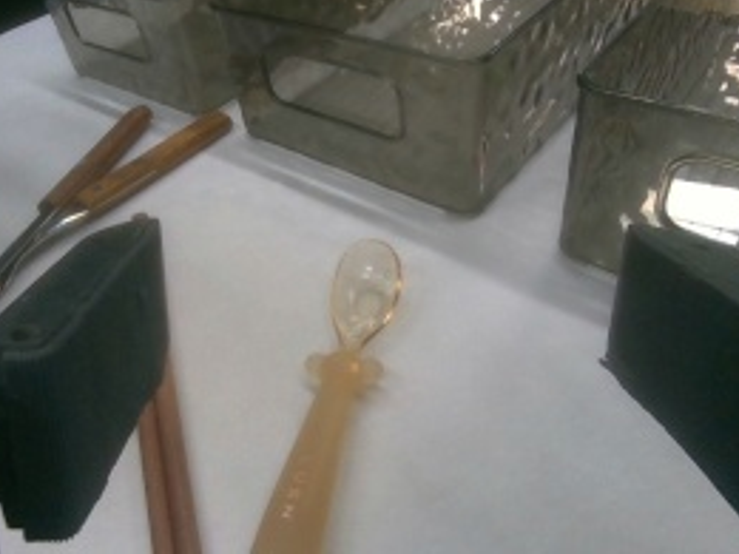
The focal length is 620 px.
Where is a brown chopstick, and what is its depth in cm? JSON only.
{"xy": [163, 444], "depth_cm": 20.4}
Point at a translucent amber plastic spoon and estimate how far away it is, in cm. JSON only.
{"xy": [368, 282], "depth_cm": 25.2}
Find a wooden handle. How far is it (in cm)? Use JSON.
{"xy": [137, 174], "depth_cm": 31.9}
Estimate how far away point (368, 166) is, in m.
0.29
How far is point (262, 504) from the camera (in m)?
0.19
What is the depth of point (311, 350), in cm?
22.9
